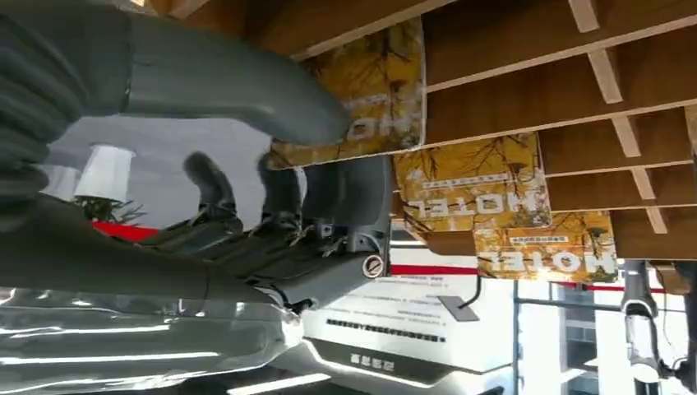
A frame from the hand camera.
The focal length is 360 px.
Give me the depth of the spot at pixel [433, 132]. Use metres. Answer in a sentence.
The range from the camera to the spot at pixel [433, 132] is 0.138 metres.

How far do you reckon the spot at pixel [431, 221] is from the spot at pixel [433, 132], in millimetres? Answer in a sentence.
The spot at pixel [433, 132] lies at a distance from the spot at pixel [431, 221] of about 43 millimetres.

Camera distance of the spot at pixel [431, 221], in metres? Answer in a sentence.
From the lens, the spot at pixel [431, 221] is about 0.161 metres away.

